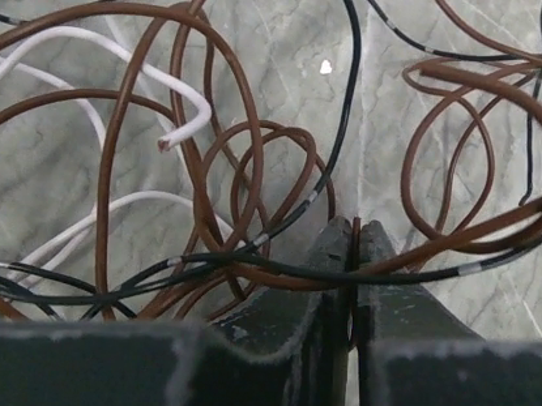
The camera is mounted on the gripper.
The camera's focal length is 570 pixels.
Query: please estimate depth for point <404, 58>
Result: roughly 17.3 cm
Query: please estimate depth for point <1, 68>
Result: roughly 13.3 cm
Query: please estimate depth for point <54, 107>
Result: roughly 14.1 cm
